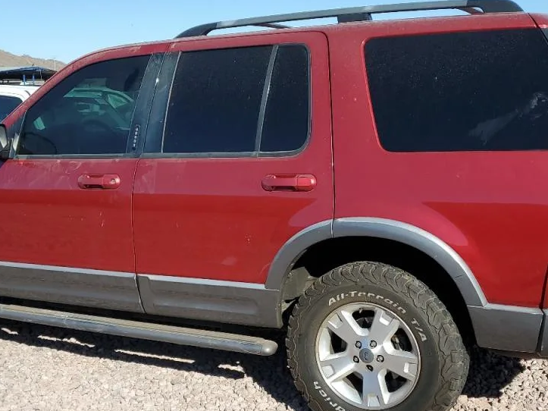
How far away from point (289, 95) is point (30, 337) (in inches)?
106

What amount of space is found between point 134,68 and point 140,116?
1.08 feet

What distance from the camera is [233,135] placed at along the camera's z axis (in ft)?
12.1

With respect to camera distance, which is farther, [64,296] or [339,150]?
[64,296]

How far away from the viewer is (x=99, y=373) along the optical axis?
4.35 m

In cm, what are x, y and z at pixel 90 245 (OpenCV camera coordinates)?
(-103, 22, 400)

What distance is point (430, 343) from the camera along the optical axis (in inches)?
128

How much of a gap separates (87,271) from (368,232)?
169 centimetres

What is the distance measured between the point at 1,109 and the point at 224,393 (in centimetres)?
729

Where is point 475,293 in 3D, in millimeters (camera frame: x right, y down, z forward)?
(896, 390, 3160)

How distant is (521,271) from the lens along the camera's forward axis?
3.06 meters

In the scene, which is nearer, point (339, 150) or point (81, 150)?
point (339, 150)

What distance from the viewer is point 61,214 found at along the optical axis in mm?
4053

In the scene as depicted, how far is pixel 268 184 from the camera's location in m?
3.49

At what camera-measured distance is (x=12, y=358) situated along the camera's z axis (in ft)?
15.1

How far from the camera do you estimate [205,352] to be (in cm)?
461

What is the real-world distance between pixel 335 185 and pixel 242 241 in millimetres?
563

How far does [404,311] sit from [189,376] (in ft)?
5.25

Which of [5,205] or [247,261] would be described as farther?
[5,205]

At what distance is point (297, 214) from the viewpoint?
3438mm

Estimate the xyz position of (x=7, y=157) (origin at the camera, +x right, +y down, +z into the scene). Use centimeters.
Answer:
(-159, -28, 426)
